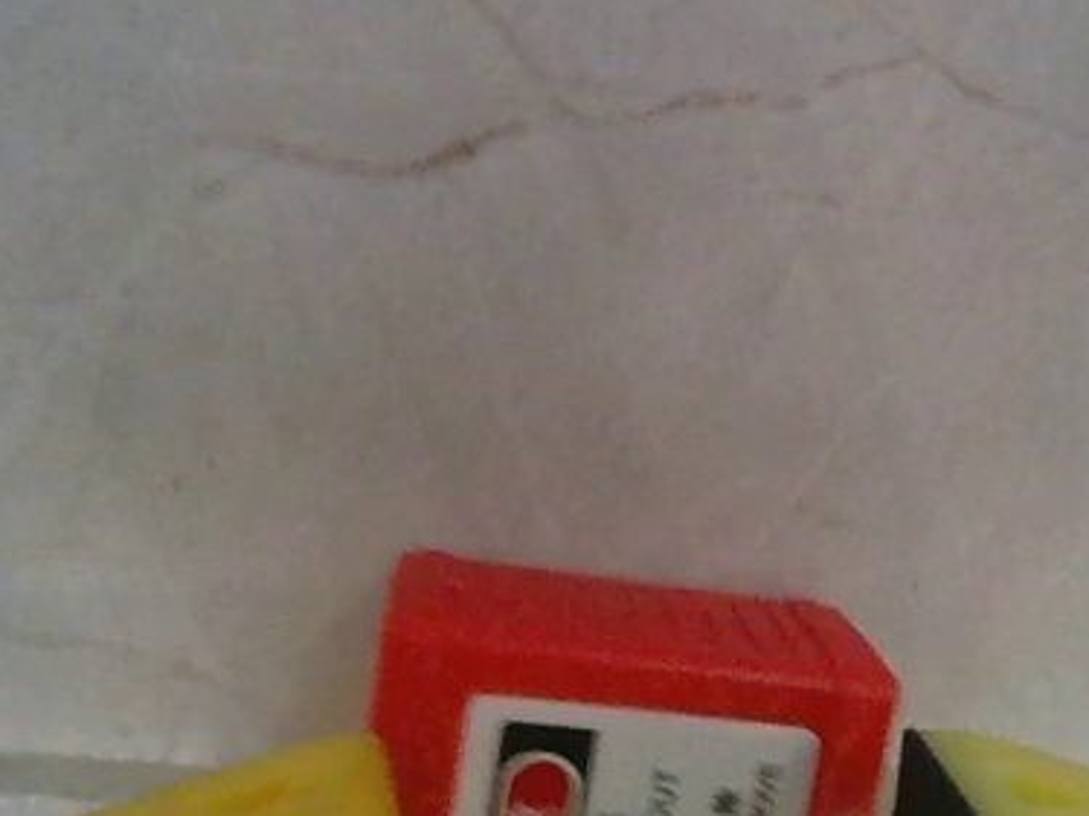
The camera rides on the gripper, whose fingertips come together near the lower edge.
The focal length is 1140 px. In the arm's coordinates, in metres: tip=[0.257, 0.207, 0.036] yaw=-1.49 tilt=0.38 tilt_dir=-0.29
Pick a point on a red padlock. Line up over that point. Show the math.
Red padlock: pixel (634, 683)
Where the gripper would land: (638, 774)
Gap right in the picture ≈ 0.000 m
Gap up in the picture ≈ 0.009 m
Picture right, in the arm's axes = (cos(yaw), sin(yaw)) = (cos(-1.49), sin(-1.49)) = (0.081, -0.997)
Picture up, in the arm's axes = (-sin(yaw), cos(yaw)) = (0.997, 0.081)
Move = gap right · picture right + gap up · picture up = 0.000 · (0.081, -0.997) + 0.009 · (0.997, 0.081) = (0.009, 0.001) m
Target = tip + move = (0.257, 0.207) + (0.009, 0.001) = (0.266, 0.208) m
Distance to move = √(0.009² + 0.001²) = 0.009 m
Lined up before moving (within 0.02 m)? 0.009 < 0.02, so yes
